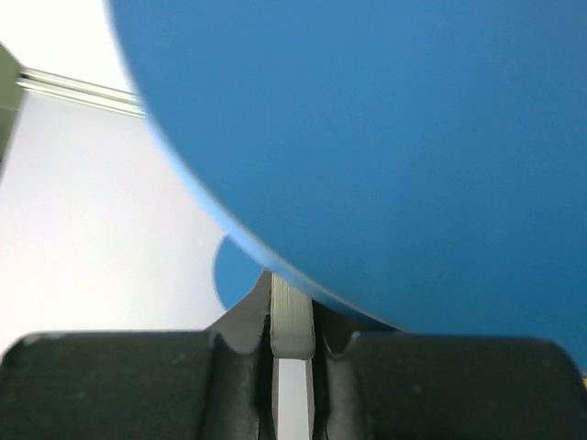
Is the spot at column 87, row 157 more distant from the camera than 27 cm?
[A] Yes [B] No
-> [A]
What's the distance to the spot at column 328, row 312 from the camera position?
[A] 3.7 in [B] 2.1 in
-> [A]
